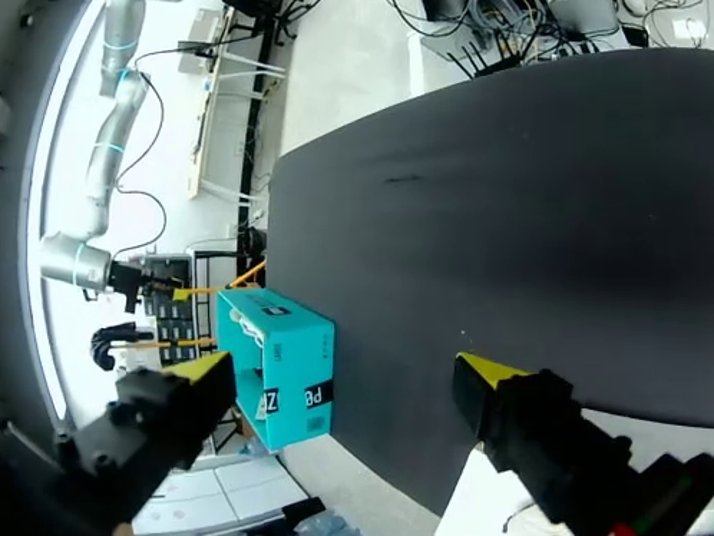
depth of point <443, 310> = 0.402 metres
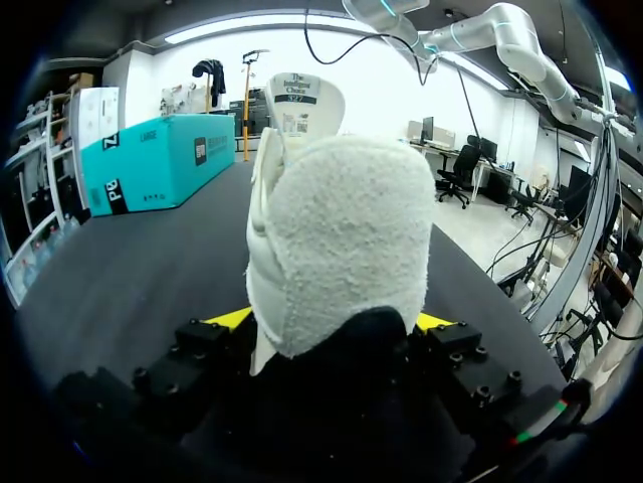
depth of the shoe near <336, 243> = 0.056 metres
